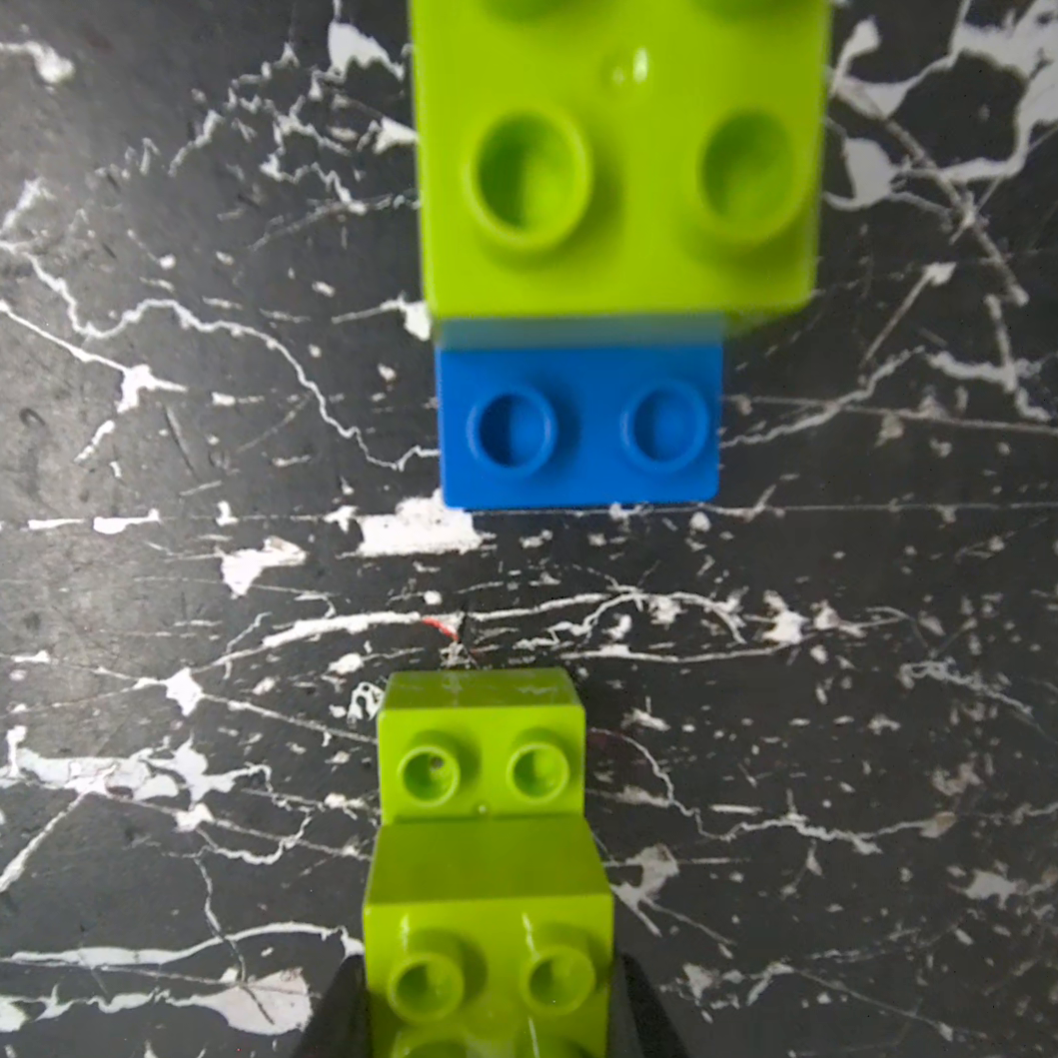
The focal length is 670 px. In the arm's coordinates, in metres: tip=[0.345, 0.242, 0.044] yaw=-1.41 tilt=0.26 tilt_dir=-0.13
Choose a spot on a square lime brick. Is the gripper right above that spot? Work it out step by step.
Square lime brick: at (480, 734)
Going straight down, the gripper lands at: (500, 990)
Offset right in the image ≈ -0.003 m
Offset up in the image ≈ 0.032 m
Image right, in the arm's axes = (cos(yaw), sin(yaw)) = (cos(-1.41), sin(-1.41)) = (0.160, -0.987)
Image up, in the arm's axes = (-sin(yaw), cos(yaw)) = (0.987, 0.160)
Move = offset right × image right + offset up × image up = -0.003 × (0.160, -0.987) + 0.032 × (0.987, 0.160) = (0.031, 0.008) m
New position = tip + move = (0.345, 0.242) + (0.031, 0.008) = (0.376, 0.250) m
Distance to move = √(0.031² + 0.008²) = 0.032 m
Lined up (within 0.02 m)? 0.032 ≥ 0.02, so no
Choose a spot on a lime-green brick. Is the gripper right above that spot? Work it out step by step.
Lime-green brick: at (619, 127)
Going straight down, the gripper lands at: (500, 990)
Offset right in the image ≈ 0.007 m
Offset up in the image ≈ 0.092 m
Image right, in the arm's axes = (cos(yaw), sin(yaw)) = (cos(-1.41), sin(-1.41)) = (0.160, -0.987)
Image up, in the arm's axes = (-sin(yaw), cos(yaw)) = (0.987, 0.160)
Move = offset right × image right + offset up × image up = 0.007 × (0.160, -0.987) + 0.092 × (0.987, 0.160) = (0.092, 0.008) m
New position = tip + move = (0.345, 0.242) + (0.092, 0.008) = (0.437, 0.250) m
Distance to move = √(0.092² + 0.008²) = 0.092 m
Lined up (within 0.02 m)? 0.092 ≥ 0.02, so no
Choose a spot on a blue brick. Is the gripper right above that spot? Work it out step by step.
Blue brick: at (572, 427)
Going straight down, the gripper lands at: (500, 990)
Offset right in the image ≈ 0.007 m
Offset up in the image ≈ 0.072 m
Image right, in the arm's axes = (cos(yaw), sin(yaw)) = (cos(-1.41), sin(-1.41)) = (0.160, -0.987)
Image up, in the arm's axes = (-sin(yaw), cos(yaw)) = (0.987, 0.160)
Move = offset right × image right + offset up × image up = 0.007 × (0.160, -0.987) + 0.072 × (0.987, 0.160) = (0.072, 0.005) m
New position = tip + move = (0.345, 0.242) + (0.072, 0.005) = (0.417, 0.247) m
Distance to move = √(0.072² + 0.005²) = 0.072 m
Lined up (within 0.02 m)? 0.072 ≥ 0.02, so no
